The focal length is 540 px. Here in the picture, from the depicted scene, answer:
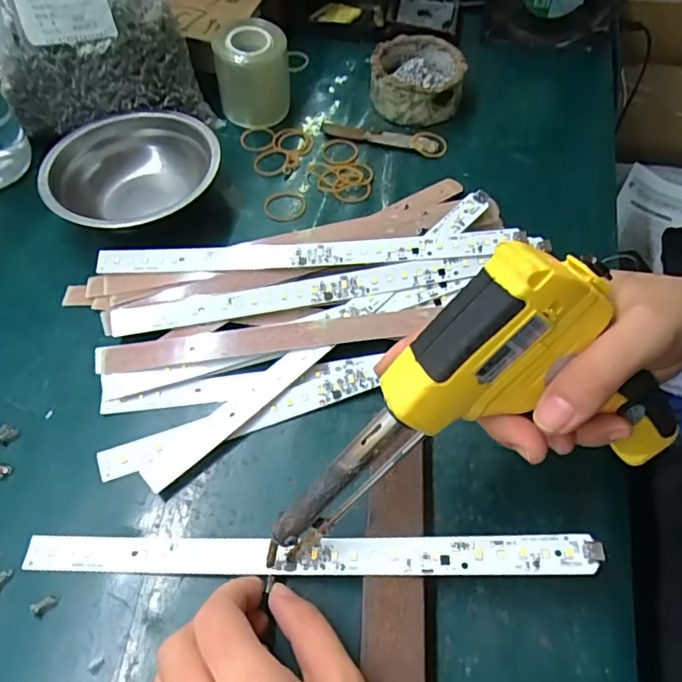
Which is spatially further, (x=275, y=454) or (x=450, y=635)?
(x=275, y=454)

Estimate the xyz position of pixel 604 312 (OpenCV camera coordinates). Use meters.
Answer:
(0.101, -0.011, 0.209)

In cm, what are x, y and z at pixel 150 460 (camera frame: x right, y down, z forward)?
(-10.9, 6.9, 31.1)

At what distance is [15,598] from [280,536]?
0.147 m

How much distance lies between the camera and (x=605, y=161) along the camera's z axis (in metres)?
0.465

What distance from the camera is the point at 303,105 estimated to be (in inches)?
20.13

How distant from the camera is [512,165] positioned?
17.69 inches

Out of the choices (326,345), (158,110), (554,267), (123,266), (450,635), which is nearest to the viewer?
(554,267)

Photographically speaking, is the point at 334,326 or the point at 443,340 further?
the point at 334,326

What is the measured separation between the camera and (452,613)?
26.5 centimetres

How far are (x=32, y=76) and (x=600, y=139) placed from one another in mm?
472

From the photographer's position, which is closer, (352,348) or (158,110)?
(352,348)

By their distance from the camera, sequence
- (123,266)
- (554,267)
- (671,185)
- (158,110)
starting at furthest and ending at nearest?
(671,185), (158,110), (123,266), (554,267)

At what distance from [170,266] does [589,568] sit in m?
0.305

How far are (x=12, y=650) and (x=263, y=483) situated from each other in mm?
142

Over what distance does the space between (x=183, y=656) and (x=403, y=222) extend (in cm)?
29.2

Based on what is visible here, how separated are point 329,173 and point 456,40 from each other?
21.9 centimetres

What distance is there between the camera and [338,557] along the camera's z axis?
10.54 inches

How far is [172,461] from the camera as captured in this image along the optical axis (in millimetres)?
310

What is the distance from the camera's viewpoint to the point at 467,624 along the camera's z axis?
0.263 m

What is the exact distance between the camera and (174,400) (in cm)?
33.5

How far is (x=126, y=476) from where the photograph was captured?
1.009 ft

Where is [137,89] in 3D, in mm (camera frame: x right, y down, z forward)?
(-167, -205, 443)
